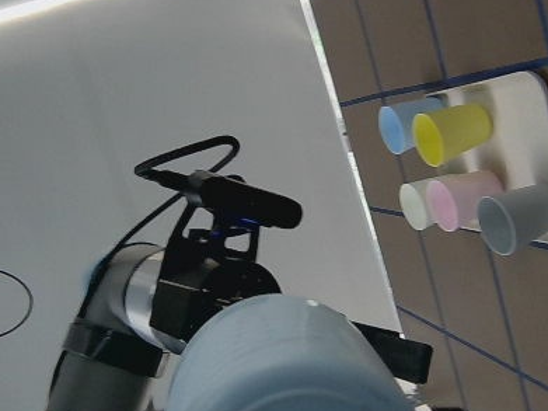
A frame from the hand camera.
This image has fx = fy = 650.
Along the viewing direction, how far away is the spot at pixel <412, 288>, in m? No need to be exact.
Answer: About 1.12 meters.
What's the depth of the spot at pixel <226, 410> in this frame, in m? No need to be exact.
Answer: About 0.13 meters.
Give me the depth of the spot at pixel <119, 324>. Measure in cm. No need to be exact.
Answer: About 48 centimeters.
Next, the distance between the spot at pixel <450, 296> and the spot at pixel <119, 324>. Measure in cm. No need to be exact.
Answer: About 66 centimeters.
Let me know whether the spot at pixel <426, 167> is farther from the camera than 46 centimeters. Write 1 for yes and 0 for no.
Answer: 1
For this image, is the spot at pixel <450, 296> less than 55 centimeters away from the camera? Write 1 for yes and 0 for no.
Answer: 0
